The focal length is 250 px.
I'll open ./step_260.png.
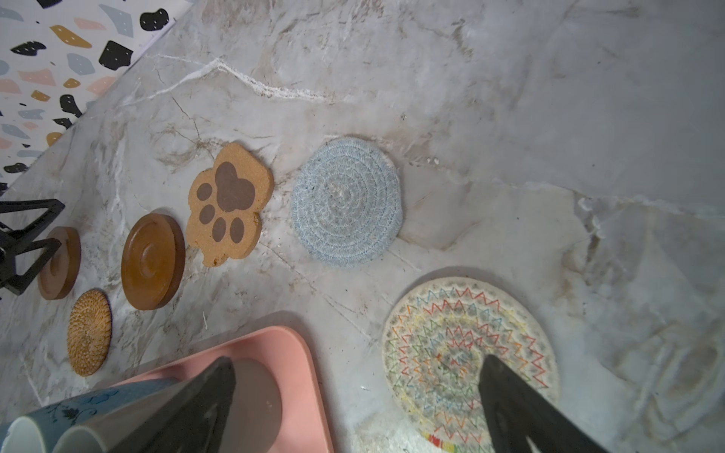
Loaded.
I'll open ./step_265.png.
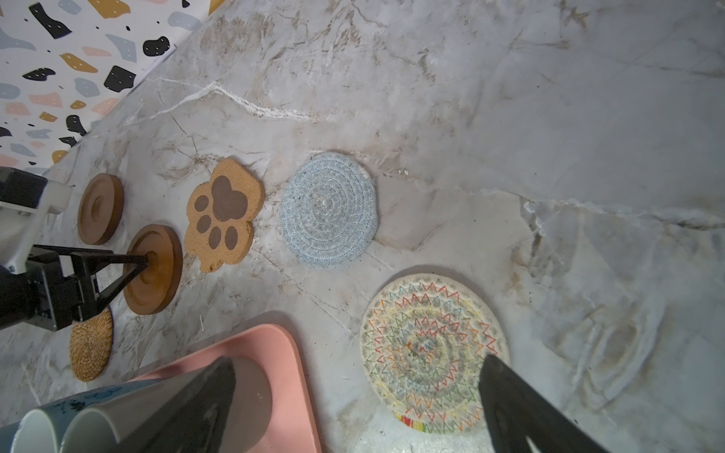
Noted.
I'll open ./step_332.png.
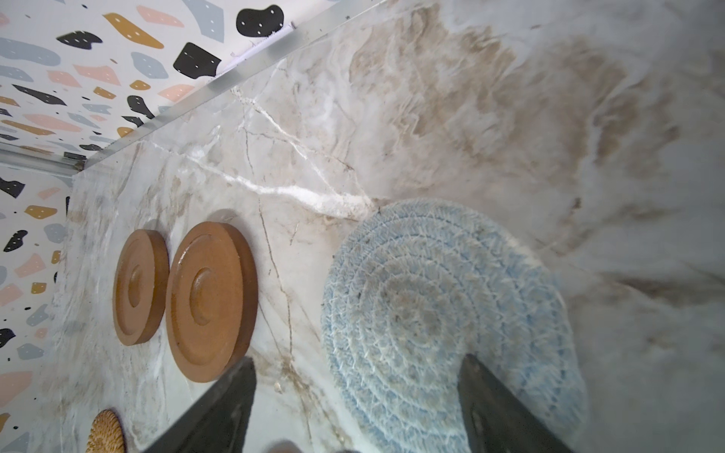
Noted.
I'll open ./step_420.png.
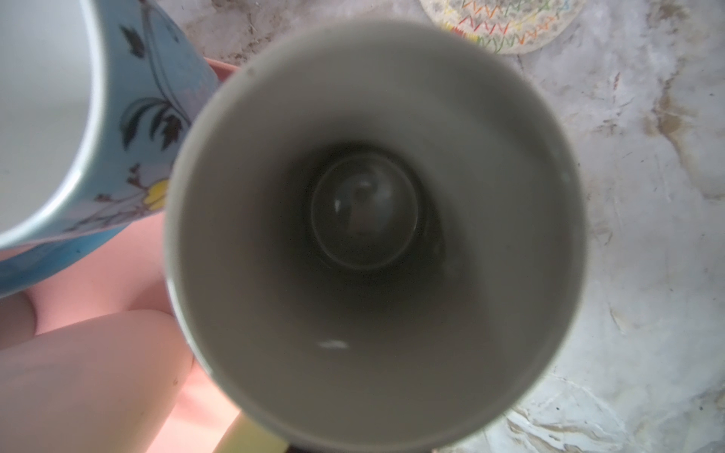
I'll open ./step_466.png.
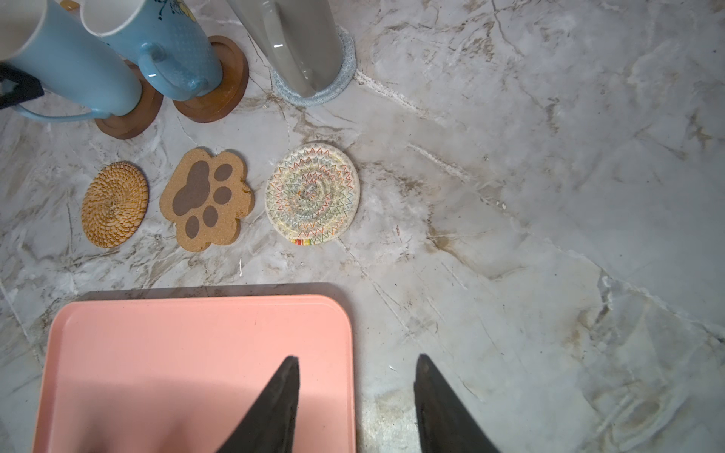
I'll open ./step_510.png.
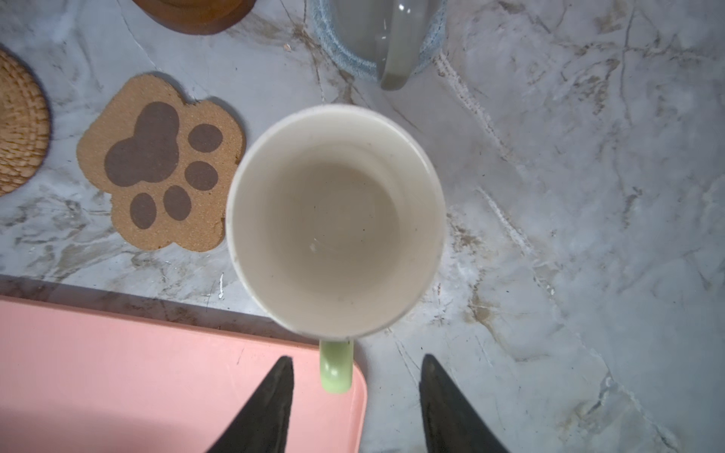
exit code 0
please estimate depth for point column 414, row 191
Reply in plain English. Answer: Point column 414, row 191 is at a depth of 10.9 centimetres.
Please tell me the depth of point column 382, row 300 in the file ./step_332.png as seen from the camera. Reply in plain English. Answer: Seen from the camera, point column 382, row 300 in the file ./step_332.png lies at a depth of 11.6 centimetres.
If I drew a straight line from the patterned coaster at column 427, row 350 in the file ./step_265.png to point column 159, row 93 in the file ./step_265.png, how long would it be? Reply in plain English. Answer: The direct distance between the patterned coaster at column 427, row 350 in the file ./step_265.png and point column 159, row 93 in the file ./step_265.png works out to 50.4 centimetres.
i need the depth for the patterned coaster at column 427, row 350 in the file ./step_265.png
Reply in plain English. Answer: The patterned coaster at column 427, row 350 in the file ./step_265.png has a depth from the camera of 19.1 centimetres.
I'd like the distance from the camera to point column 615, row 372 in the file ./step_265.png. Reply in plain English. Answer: The distance from the camera to point column 615, row 372 in the file ./step_265.png is 15.2 centimetres.
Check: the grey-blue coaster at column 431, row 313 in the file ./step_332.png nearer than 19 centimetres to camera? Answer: Yes.
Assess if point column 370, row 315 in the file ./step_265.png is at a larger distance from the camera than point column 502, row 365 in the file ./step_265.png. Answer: Yes.
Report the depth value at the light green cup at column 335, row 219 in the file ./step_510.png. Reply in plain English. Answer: The light green cup at column 335, row 219 in the file ./step_510.png has a depth from the camera of 19.2 centimetres.
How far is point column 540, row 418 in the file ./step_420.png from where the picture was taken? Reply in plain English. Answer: The estimated depth of point column 540, row 418 in the file ./step_420.png from the camera is 18.0 centimetres.
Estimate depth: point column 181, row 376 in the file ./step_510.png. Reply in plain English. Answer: In camera coordinates, point column 181, row 376 in the file ./step_510.png has a depth of 20.4 centimetres.
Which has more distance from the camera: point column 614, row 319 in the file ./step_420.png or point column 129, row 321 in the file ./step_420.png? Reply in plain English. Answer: Checking point column 129, row 321 in the file ./step_420.png against point column 614, row 319 in the file ./step_420.png, the farther from the camera turns out to be point column 614, row 319 in the file ./step_420.png.
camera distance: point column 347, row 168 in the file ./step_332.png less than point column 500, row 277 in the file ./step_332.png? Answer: No.
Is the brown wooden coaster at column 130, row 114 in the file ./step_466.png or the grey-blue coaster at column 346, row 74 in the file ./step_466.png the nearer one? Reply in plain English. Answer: Of the two, the brown wooden coaster at column 130, row 114 in the file ./step_466.png and the grey-blue coaster at column 346, row 74 in the file ./step_466.png, the one nearest the camera is the grey-blue coaster.
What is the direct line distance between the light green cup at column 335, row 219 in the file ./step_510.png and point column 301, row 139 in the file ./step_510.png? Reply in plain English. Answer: The segment joining the light green cup at column 335, row 219 in the file ./step_510.png and point column 301, row 139 in the file ./step_510.png has a length of 9.4 centimetres.
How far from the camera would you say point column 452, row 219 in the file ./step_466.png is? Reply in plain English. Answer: From where the picture was taken, point column 452, row 219 in the file ./step_466.png is about 24.2 centimetres away.
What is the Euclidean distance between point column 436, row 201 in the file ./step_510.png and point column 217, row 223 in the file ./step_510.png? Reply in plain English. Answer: The direct distance between point column 436, row 201 in the file ./step_510.png and point column 217, row 223 in the file ./step_510.png works out to 16.7 centimetres.
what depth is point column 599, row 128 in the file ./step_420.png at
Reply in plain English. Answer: From where the picture was taken, point column 599, row 128 in the file ./step_420.png is about 15.7 centimetres away.
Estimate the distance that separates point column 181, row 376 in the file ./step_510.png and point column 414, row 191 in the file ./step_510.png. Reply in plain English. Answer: The vector from point column 181, row 376 in the file ./step_510.png to point column 414, row 191 in the file ./step_510.png has a length of 22.9 centimetres.
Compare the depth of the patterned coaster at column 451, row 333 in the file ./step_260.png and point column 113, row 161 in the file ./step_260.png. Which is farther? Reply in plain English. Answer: Checking the patterned coaster at column 451, row 333 in the file ./step_260.png against point column 113, row 161 in the file ./step_260.png, the farther from the camera turns out to be point column 113, row 161 in the file ./step_260.png.
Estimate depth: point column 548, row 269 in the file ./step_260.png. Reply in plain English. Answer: Along the camera's viewing axis, point column 548, row 269 in the file ./step_260.png is 16.0 centimetres out.
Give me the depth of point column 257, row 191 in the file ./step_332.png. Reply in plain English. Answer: The camera sees point column 257, row 191 in the file ./step_332.png at a depth of 18.7 centimetres.
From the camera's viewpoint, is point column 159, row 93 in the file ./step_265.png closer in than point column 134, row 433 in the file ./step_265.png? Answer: No.
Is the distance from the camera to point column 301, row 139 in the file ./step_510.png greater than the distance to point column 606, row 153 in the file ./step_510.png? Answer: No.
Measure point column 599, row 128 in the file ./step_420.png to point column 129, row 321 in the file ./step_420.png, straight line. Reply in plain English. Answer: Point column 129, row 321 in the file ./step_420.png lies at a distance from point column 599, row 128 in the file ./step_420.png of about 29.7 centimetres.
